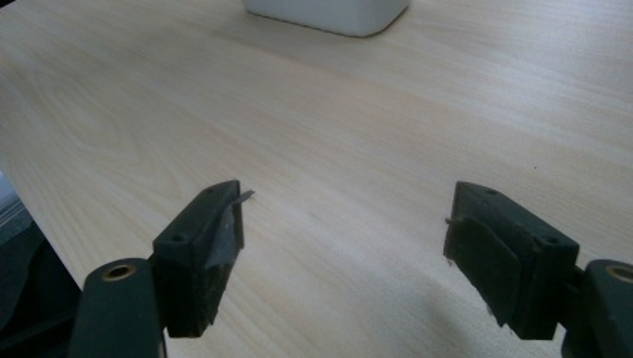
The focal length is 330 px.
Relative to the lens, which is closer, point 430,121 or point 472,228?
point 472,228

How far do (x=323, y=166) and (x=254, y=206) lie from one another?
0.042 m

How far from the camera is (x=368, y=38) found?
9.18 inches

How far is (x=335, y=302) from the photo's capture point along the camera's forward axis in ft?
0.439

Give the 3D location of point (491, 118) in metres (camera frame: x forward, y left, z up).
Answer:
(0.171, -0.094, 0.033)

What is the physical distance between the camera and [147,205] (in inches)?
7.16

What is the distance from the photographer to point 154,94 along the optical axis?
243 millimetres

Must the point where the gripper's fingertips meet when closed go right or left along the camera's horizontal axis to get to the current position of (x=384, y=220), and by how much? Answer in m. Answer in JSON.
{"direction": "right", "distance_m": 0.023}

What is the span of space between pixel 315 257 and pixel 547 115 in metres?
0.139

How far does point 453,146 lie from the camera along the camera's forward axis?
6.54 inches

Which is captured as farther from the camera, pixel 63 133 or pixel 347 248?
pixel 63 133

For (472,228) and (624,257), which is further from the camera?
(624,257)

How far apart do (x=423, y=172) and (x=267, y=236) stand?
0.083 metres

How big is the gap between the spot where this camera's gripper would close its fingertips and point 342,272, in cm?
4.2

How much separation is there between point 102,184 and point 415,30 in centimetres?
23.1

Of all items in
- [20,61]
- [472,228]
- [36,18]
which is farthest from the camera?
[36,18]

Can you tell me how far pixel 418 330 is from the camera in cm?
12.2

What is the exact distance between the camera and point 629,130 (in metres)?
0.151

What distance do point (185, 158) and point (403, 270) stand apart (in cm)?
14.1

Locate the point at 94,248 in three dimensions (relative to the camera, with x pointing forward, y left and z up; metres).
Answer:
(0.171, 0.117, -0.036)

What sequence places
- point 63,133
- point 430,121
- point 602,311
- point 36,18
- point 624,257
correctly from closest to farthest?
point 602,311, point 624,257, point 430,121, point 63,133, point 36,18

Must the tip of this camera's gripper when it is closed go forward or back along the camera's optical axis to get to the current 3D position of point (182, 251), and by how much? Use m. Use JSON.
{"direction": "back", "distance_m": 0.046}

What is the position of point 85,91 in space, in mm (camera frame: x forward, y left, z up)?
(263, 188, 72)

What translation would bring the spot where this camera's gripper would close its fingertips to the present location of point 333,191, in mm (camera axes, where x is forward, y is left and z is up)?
(52, 0, 2)

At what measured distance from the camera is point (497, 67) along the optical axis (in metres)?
0.192

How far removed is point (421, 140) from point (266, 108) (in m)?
0.100

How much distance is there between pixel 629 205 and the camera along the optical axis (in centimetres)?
13.2
